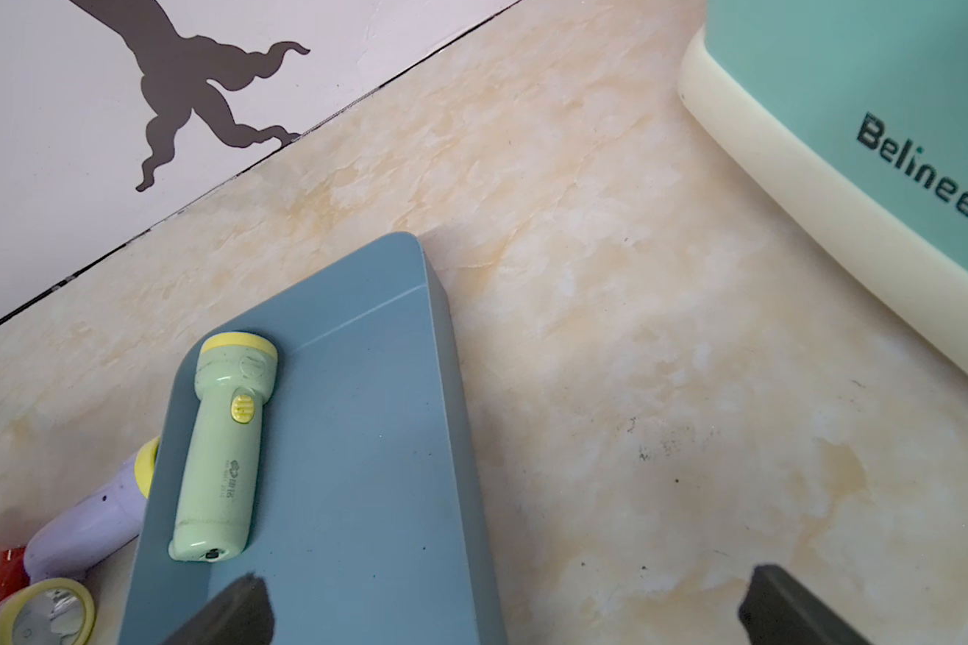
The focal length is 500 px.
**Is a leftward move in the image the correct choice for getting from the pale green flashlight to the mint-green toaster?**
no

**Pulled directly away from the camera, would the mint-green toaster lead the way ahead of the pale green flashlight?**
no

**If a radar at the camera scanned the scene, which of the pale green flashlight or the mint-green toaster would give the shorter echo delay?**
the mint-green toaster

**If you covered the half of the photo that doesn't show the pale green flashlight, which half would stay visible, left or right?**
left

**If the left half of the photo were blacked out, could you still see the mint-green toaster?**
yes

